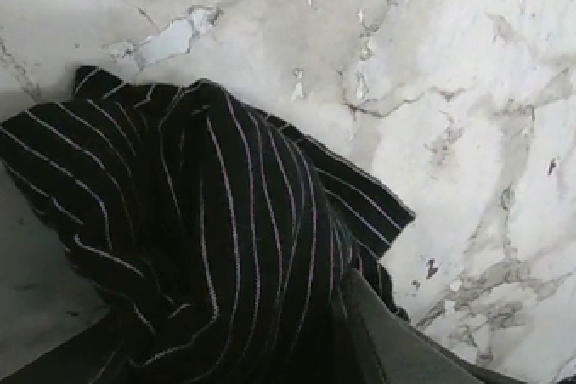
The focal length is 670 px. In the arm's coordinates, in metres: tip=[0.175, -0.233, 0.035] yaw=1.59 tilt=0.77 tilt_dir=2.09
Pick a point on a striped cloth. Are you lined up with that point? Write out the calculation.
Striped cloth: at (208, 216)
Going straight down, the gripper lands at: (193, 234)
Offset right in the image: about -0.017 m (as if seen from straight overhead; perspective puts the point's pixel right of the landing spot)
Offset up in the image: about 0.028 m
Image right, in the arm's axes = (cos(yaw), sin(yaw)) = (cos(1.59), sin(1.59)) = (-0.019, 1.000)
Image up, in the arm's axes = (-sin(yaw), cos(yaw)) = (-1.000, -0.019)
Move = offset right * image right + offset up * image up = -0.017 * (-0.019, 1.000) + 0.028 * (-1.000, -0.019) = (-0.028, -0.018) m
Target = tip + move = (0.175, -0.233) + (-0.028, -0.018) = (0.147, -0.251) m
Length of the move = sqrt((-0.028)^2 + (-0.018)^2) = 0.033 m
Lined up (within 0.02 m)? 0.033 >= 0.02, so no
